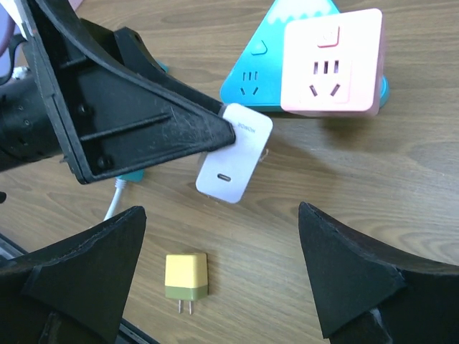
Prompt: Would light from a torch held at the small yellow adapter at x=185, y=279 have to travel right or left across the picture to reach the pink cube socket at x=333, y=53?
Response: Right.

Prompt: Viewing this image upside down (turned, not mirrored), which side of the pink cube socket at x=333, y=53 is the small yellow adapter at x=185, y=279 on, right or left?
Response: Right.

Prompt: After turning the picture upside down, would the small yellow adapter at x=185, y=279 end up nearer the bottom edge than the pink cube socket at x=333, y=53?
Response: No.

